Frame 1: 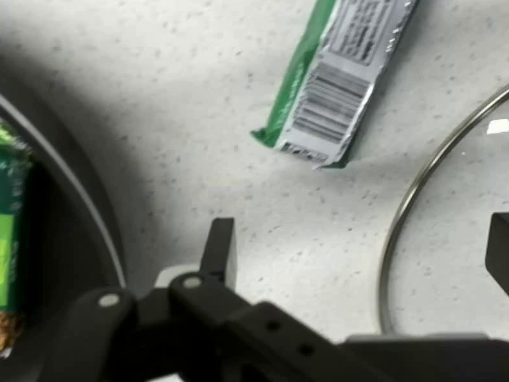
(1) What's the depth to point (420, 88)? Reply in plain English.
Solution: The range from the camera to point (420, 88) is 23.5 cm.
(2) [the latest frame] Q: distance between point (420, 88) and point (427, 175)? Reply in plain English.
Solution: distance from point (420, 88) to point (427, 175) is roughly 4.5 cm
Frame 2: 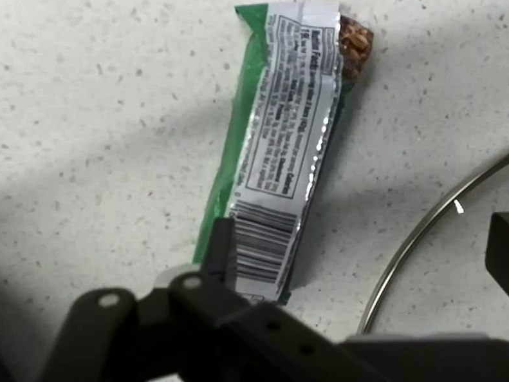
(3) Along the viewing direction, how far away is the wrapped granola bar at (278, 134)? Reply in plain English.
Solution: The distance from the camera to the wrapped granola bar at (278, 134) comes out to 17.6 cm.
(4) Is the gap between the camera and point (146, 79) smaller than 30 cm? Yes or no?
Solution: Yes
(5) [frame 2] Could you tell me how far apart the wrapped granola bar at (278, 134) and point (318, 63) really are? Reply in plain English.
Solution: The distance from the wrapped granola bar at (278, 134) to point (318, 63) is 3.2 cm.
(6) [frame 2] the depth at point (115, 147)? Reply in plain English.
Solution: From the lens, point (115, 147) is about 19.4 cm away.
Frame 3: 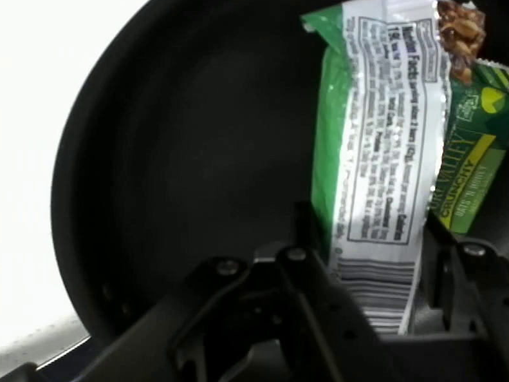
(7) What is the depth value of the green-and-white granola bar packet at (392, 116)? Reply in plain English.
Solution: The image puts the green-and-white granola bar packet at (392, 116) at a depth of 13.3 cm.
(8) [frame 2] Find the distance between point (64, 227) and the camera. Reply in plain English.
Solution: Point (64, 227) has a depth from the camera of 20.0 cm.
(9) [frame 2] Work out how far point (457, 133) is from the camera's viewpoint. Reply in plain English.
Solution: The camera sees point (457, 133) at a depth of 21.5 cm.
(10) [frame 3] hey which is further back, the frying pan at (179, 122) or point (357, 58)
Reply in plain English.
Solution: From the camera's viewpoint, the farther of the frying pan at (179, 122) and point (357, 58) is the frying pan at (179, 122).
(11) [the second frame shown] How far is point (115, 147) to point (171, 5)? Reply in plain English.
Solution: The vector from point (115, 147) to point (171, 5) has a length of 6.0 cm.
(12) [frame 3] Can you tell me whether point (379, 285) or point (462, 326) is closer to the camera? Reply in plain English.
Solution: Of point (462, 326) and point (379, 285), the one nearer the lens is point (462, 326).
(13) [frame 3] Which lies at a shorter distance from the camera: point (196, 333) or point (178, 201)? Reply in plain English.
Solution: Measured from the camera, the closer of point (196, 333) and point (178, 201) is point (196, 333).
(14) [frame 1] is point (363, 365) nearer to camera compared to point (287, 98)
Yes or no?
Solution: Yes
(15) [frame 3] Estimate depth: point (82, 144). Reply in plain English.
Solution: The z-distance from the camera to point (82, 144) is 19.1 cm.
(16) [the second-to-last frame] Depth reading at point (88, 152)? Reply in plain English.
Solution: The image puts point (88, 152) at a depth of 19.2 cm.
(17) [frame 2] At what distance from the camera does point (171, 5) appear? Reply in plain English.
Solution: The range from the camera to point (171, 5) is 18.1 cm.
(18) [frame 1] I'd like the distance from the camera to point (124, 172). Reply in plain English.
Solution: Point (124, 172) lies at roughly 24.4 cm from the camera.
